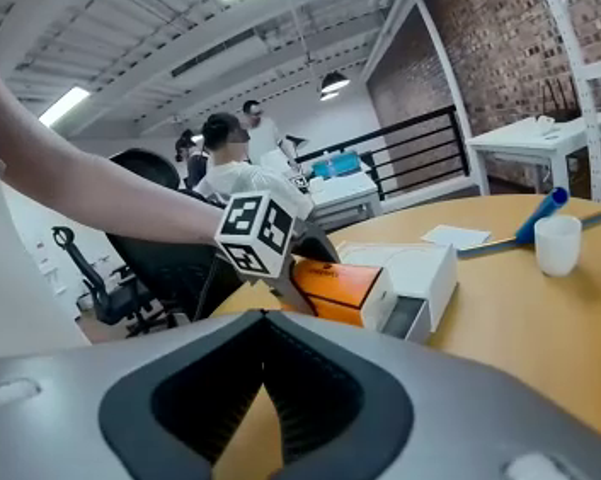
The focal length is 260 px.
Query: the pack at pixel column 344, row 283 further than 20 inches from cam
Format: JSON
Result: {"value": false}
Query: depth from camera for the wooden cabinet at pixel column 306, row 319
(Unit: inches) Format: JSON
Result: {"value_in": null}
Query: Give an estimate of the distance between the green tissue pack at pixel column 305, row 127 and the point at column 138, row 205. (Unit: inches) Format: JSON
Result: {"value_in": null}
